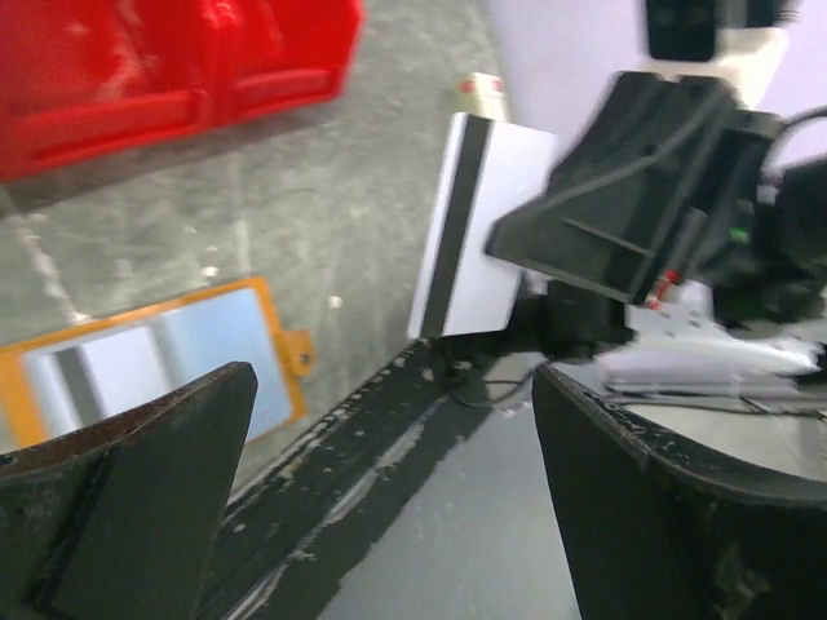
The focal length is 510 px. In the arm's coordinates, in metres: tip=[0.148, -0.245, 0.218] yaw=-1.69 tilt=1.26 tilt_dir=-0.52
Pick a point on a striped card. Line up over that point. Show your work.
Striped card: at (80, 385)
Spot straight below the gripper: (134, 392)
Offset right in the image ~ -0.027 m
Offset up in the image ~ 0.003 m
Image right, in the arm's axes = (cos(yaw), sin(yaw)) = (cos(-1.69), sin(-1.69)) = (-0.119, -0.993)
Image up, in the arm's axes = (-sin(yaw), cos(yaw)) = (0.993, -0.119)
Move = offset right * image right + offset up * image up = -0.027 * (-0.119, -0.993) + 0.003 * (0.993, -0.119) = (0.006, 0.026) m
Target = tip + move = (0.148, -0.245) + (0.006, 0.026) = (0.154, -0.219) m
Length of the move = sqrt(0.006**2 + 0.026**2) = 0.027 m
Lined up already (within 0.02 m)? 0.027 >= 0.02, so no
